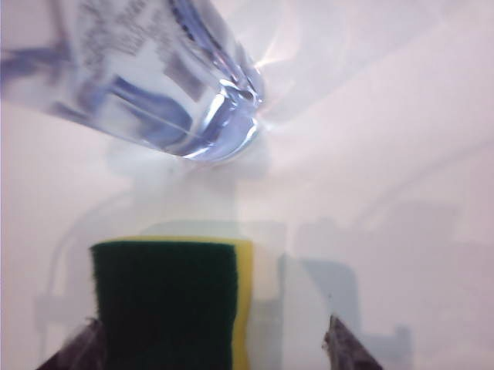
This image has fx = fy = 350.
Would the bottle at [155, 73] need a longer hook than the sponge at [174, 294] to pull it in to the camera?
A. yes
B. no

B

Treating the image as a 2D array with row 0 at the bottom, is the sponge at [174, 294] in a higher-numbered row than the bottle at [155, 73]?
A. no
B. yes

A

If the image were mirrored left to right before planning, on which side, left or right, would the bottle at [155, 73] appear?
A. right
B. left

A

